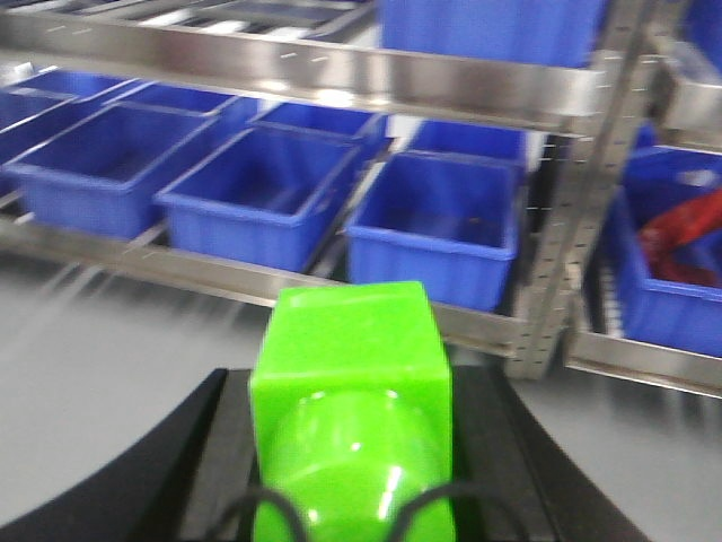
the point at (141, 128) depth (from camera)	1.77 m
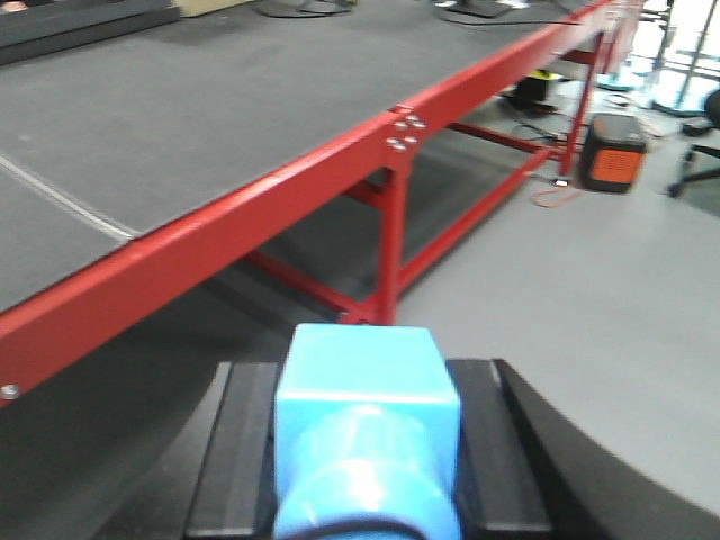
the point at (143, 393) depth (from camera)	1.49 m
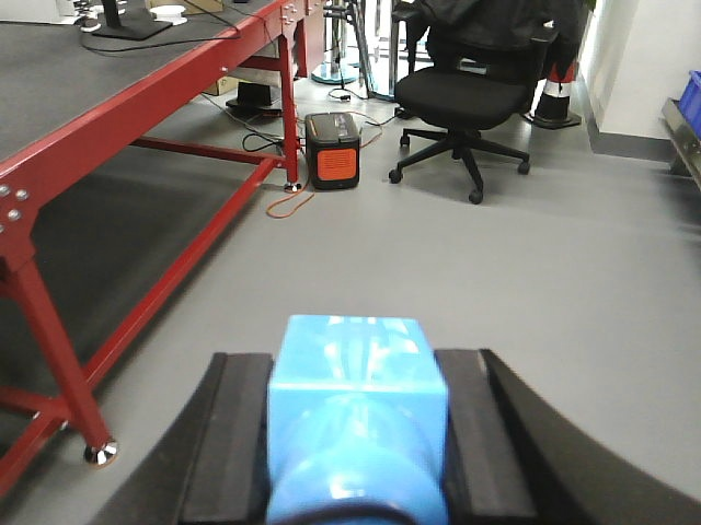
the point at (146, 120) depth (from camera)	1.27 m
